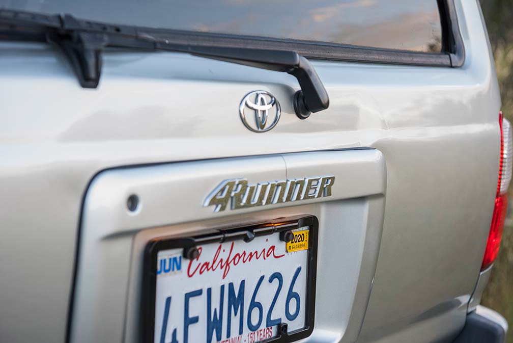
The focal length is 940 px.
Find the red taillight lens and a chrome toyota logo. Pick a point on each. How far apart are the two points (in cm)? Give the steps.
Red taillight lens: at (495, 230), depth ≈ 177.8 cm
Chrome toyota logo: at (259, 111), depth ≈ 133.9 cm
Gap across the image ≈ 49.2 cm
Depth gap = 177.8 − 133.9 = 43.9 cm
Straight-line distance = √(gap across the image² + depth gap²) = √(49.2² + 43.9²) = 65.9 cm
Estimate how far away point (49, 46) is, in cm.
118.2
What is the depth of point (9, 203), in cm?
112.8
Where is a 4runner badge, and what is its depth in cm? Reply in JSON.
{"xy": [267, 192], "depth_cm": 133.3}
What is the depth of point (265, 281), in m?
1.411
